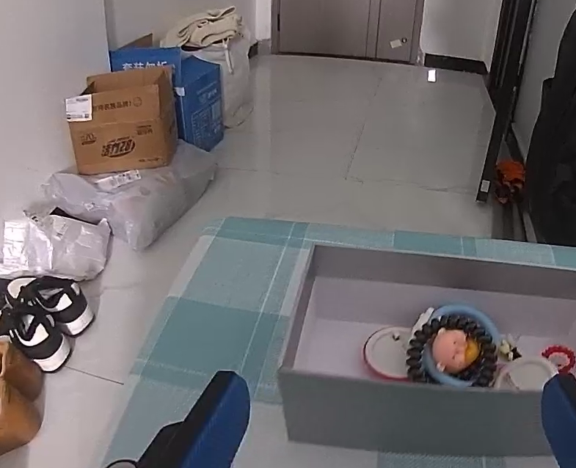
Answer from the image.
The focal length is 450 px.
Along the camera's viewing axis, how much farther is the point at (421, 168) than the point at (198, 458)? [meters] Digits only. 1.3
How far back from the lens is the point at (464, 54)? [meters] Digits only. 2.2
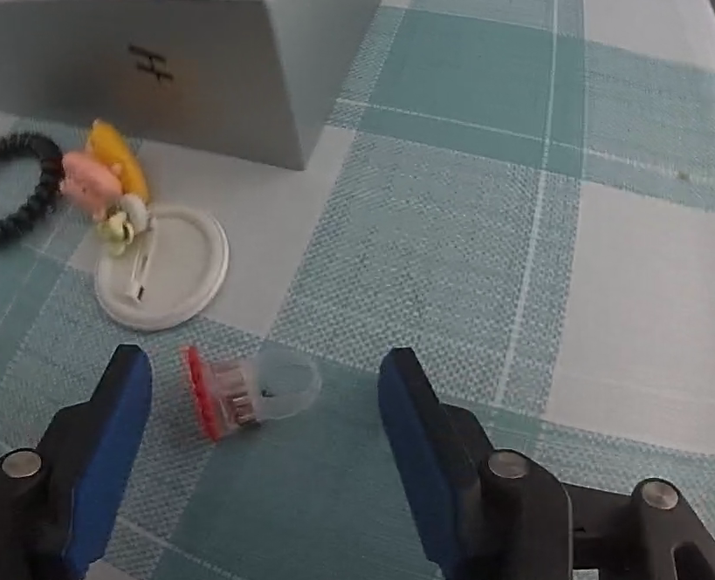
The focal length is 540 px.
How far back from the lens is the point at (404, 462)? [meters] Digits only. 0.1
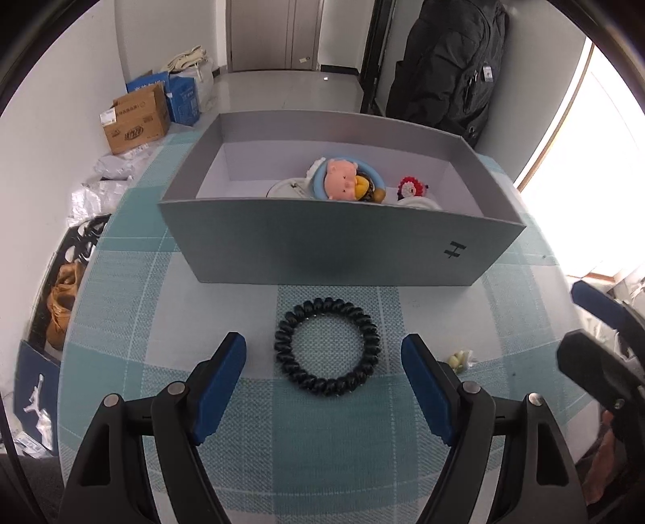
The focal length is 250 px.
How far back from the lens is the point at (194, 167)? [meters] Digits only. 0.1
